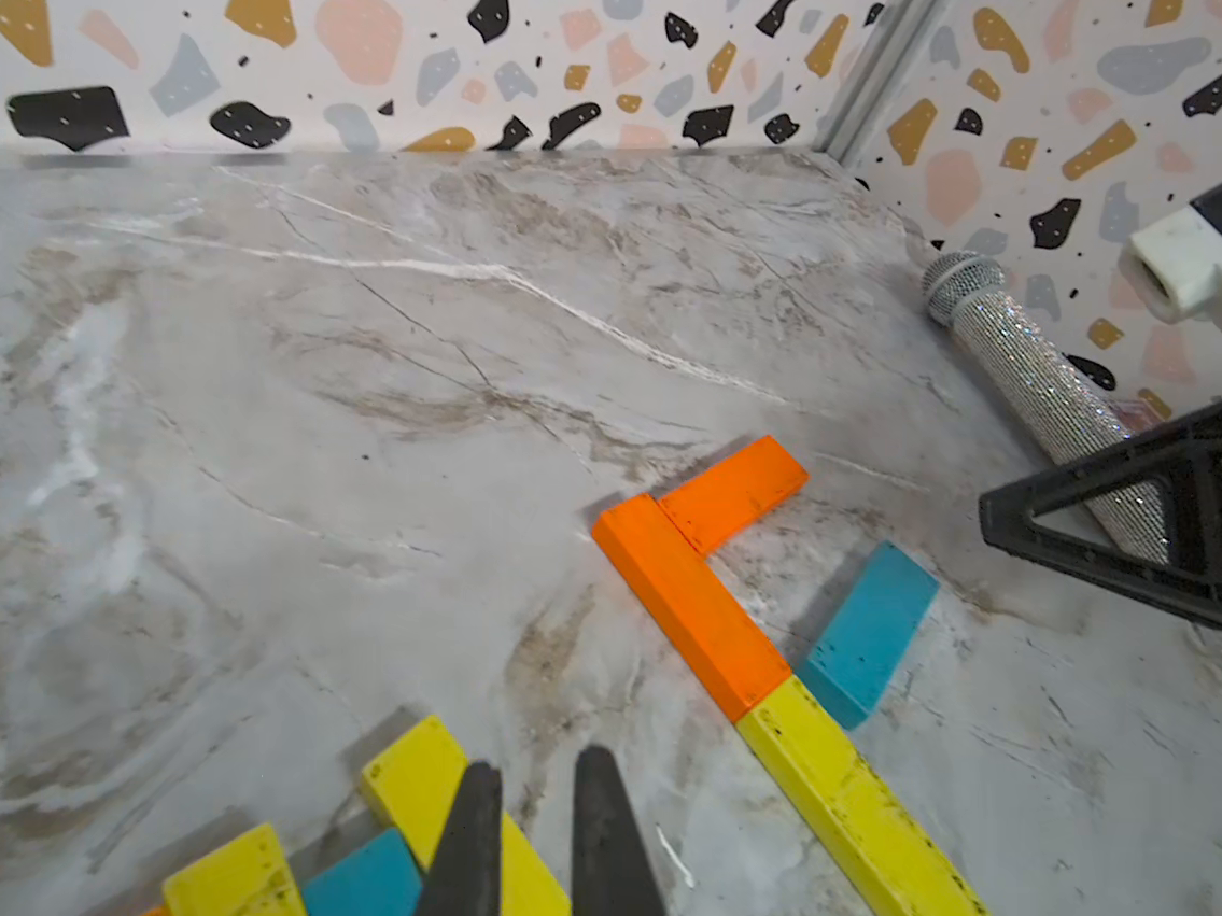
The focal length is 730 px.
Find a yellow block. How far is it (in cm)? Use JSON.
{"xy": [907, 879], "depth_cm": 24.0}
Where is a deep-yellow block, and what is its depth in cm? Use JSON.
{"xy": [233, 897], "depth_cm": 19.1}
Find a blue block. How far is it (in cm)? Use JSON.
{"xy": [857, 654], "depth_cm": 29.4}
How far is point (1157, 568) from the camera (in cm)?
22.8
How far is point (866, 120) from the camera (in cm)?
70.8
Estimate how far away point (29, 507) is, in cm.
26.1
